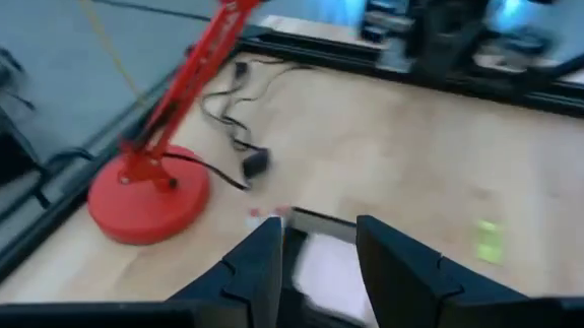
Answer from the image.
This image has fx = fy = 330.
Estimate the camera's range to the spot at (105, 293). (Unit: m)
0.334 m

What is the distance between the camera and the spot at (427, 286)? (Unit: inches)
2.4 in

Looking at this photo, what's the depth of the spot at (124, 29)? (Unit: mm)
2650 mm

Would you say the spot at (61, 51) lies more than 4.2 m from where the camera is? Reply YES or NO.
NO

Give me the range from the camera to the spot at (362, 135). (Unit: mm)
489 mm

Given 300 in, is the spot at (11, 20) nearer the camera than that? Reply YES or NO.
YES

